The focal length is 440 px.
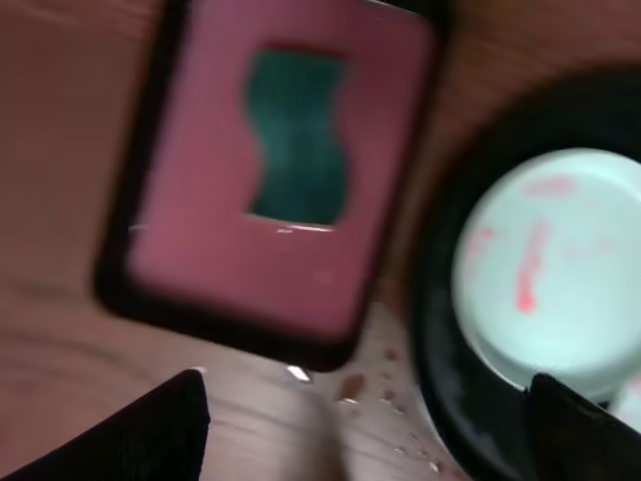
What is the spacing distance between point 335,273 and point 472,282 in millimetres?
103

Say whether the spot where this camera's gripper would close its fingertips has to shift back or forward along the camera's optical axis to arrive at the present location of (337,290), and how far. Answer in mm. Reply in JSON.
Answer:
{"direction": "forward", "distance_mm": 236}

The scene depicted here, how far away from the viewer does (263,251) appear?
0.331m

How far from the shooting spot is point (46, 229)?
0.343 m

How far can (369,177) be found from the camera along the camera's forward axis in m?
0.321

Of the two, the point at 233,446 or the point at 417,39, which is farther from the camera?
the point at 233,446

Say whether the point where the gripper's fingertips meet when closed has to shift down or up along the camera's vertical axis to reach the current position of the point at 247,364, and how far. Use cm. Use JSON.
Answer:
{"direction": "down", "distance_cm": 6.2}

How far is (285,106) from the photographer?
11.47 inches

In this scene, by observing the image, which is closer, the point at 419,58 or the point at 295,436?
the point at 419,58

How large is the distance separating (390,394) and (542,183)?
0.657 feet

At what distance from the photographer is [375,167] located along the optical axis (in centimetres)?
32.0

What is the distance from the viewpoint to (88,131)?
0.334 meters

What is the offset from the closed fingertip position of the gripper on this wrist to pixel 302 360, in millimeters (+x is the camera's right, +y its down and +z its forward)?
(-22, 55, 232)

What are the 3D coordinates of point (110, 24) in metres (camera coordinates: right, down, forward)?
(-0.149, -0.154, 0.325)

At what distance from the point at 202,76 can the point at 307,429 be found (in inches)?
10.98

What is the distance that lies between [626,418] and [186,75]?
42.5 cm

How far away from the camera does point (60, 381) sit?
0.354 metres

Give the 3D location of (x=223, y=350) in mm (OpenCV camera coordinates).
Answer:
(-74, 85, 344)

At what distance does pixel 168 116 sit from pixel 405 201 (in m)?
0.182

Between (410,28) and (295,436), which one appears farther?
(295,436)

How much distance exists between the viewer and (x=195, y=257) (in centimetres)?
33.4

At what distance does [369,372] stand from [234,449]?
124 millimetres

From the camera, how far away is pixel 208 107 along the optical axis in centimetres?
32.3

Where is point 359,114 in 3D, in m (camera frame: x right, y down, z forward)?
(0.030, -0.093, 0.317)

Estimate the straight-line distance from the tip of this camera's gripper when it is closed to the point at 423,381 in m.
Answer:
0.255
